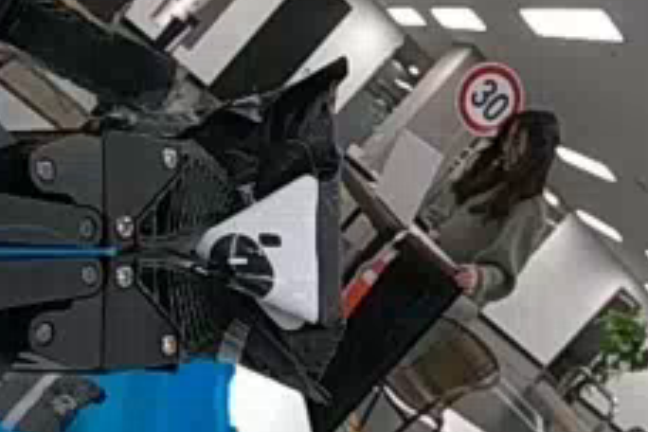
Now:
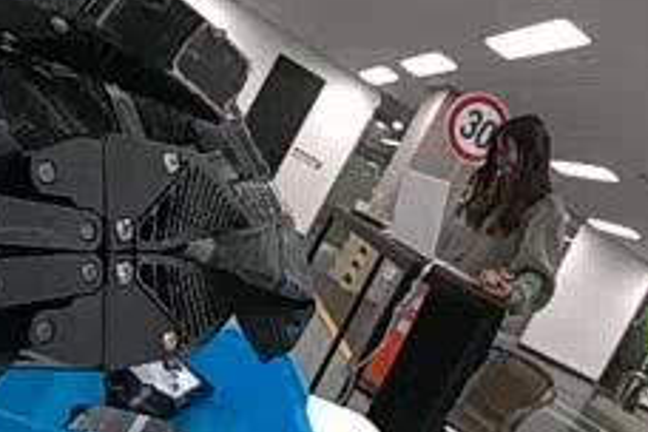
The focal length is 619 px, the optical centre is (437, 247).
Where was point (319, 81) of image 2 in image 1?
[346, 6]
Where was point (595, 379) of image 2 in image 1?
[544, 364]
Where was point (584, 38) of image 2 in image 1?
[616, 34]
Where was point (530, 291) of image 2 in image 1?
[490, 283]
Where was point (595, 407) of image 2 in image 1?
[537, 391]
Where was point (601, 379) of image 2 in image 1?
[549, 365]
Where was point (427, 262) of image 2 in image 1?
[402, 229]
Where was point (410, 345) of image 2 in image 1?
[372, 294]
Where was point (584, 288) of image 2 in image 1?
[555, 275]
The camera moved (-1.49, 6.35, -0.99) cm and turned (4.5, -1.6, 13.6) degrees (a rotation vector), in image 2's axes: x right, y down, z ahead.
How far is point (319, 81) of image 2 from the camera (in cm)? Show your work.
Same point in image 1: (346, 6)
Lens distortion: small
With the camera's turn undone = (346, 6) rotated by (-4.5, 1.6, -13.6) degrees = (319, 86)
Parallax in y = 86 - 81 = 5 px, too small to triangulate
Depth: about 709.1 cm
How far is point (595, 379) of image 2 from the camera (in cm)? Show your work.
Same point in image 1: (544, 364)
Lens distortion: small
With the camera's turn undone = (544, 364) rotated by (-4.5, 1.6, -13.6) degrees = (595, 384)
Parallax in y = 384 - 379 = 5 px, too small to triangulate
Depth: about 676.0 cm
